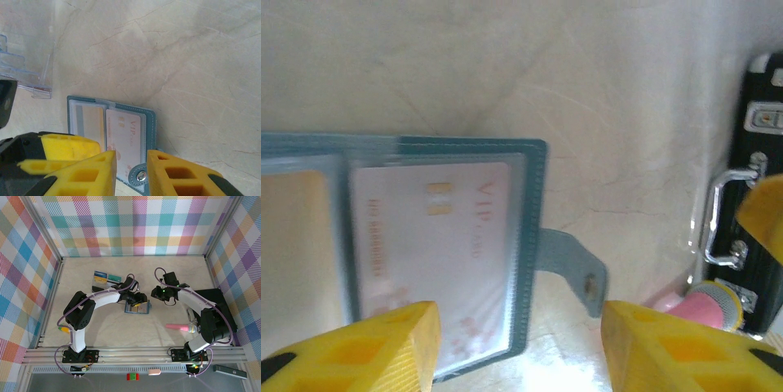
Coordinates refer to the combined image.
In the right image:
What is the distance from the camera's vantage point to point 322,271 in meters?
0.097

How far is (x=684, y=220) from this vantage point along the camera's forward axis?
29.1 cm

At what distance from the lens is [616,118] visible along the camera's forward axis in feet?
0.613

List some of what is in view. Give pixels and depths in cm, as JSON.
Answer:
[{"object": "white VIP credit card", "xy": [432, 245], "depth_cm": 11.7}, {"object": "card holder", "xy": [534, 245], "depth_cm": 14.3}]

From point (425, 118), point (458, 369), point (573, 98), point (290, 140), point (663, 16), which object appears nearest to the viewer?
point (290, 140)

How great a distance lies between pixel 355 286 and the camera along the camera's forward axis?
0.338 feet

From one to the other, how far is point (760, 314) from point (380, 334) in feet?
1.344

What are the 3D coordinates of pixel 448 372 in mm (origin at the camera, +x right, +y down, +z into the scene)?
(-29, 75, 136)

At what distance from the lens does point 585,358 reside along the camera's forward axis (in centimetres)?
24.0

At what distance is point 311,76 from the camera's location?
90 millimetres

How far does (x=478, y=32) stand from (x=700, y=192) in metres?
0.265

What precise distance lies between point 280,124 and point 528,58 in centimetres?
9.4

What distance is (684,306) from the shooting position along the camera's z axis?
0.305m

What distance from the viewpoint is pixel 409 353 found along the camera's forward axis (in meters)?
0.069

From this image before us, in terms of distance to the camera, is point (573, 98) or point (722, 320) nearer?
point (573, 98)

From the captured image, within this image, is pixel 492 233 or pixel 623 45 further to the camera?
pixel 623 45

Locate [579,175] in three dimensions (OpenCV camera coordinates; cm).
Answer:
(3.5, -1.2, 17.8)

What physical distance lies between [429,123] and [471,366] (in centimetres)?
10.7
